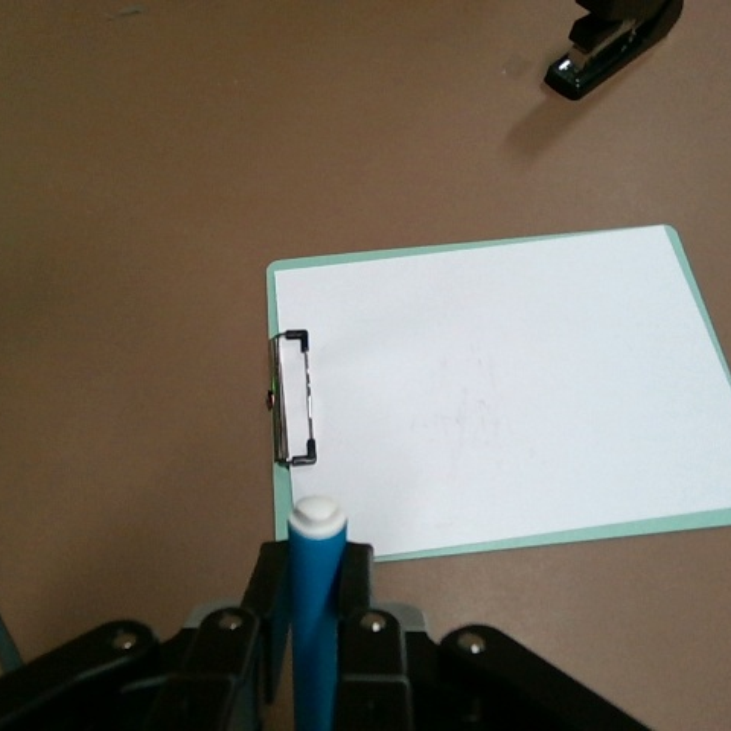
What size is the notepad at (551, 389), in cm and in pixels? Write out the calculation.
Real size ≈ 28.4 cm
Endpoints: (310, 411), (729, 374)
Size in pixels = sqrt((729 - 310)^2 + (411 - 374)^2) = 421 px
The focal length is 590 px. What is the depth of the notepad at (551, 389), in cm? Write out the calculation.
Depth = focal length * real size / size in pixels = 590 * 28.4 / 421 = 39.8 cm
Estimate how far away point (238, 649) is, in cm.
11.0
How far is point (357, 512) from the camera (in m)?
0.364
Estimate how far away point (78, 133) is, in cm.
50.3
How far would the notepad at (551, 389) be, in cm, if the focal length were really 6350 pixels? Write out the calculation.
Depth = focal length * real size / size in pixels = 6350 * 28.4 / 421 = 428.4 cm
